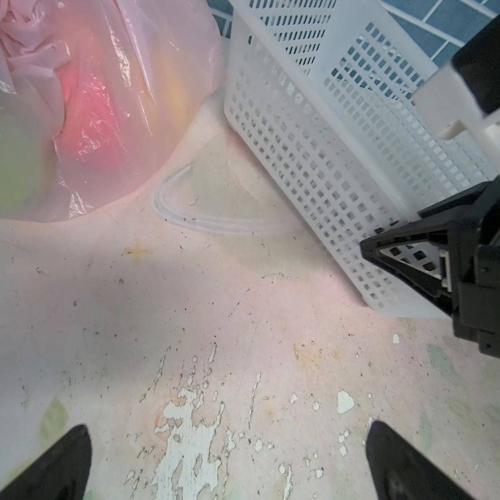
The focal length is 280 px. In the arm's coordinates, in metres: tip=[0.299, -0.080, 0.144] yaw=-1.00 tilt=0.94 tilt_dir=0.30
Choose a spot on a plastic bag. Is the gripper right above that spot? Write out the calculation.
Plastic bag: at (16, 108)
Spot straight below the gripper: (164, 413)
Offset right in the picture: about -0.120 m
Offset up in the picture: about 0.163 m
Picture right, in the arm's axes = (cos(yaw), sin(yaw)) = (cos(-1.00), sin(-1.00)) = (0.540, -0.841)
Picture up, in the arm's axes = (-sin(yaw), cos(yaw)) = (0.841, 0.540)
Move = offset right * picture right + offset up * picture up = -0.120 * (0.540, -0.841) + 0.163 * (0.841, 0.540) = (0.072, 0.189) m
Target = tip + move = (0.299, -0.080) + (0.072, 0.189) = (0.371, 0.109) m
Length of the move = sqrt(0.072^2 + 0.189^2) = 0.202 m
Lined up (within 0.02 m)? 0.202 >= 0.02, so no
